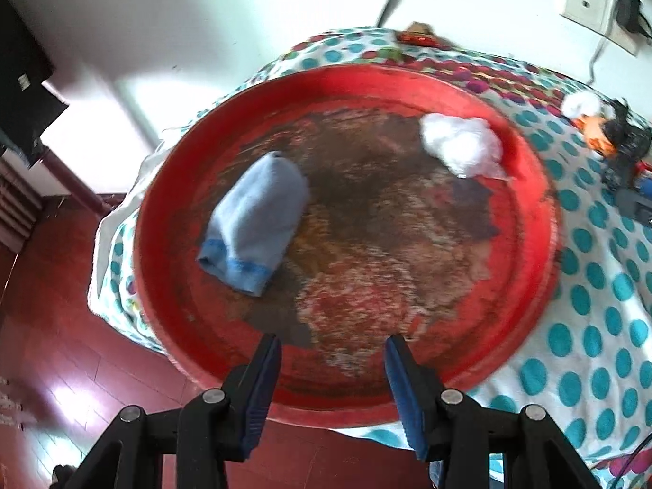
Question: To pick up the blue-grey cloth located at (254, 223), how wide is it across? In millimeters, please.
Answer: ~58 mm.

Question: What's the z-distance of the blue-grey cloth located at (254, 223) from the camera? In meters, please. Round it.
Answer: ~0.19 m.

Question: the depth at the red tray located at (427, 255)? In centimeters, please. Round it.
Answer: ~19 cm.

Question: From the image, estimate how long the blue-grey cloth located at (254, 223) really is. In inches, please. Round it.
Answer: ~4 in.

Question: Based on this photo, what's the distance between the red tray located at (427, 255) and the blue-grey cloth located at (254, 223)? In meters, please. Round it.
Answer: ~0.12 m.

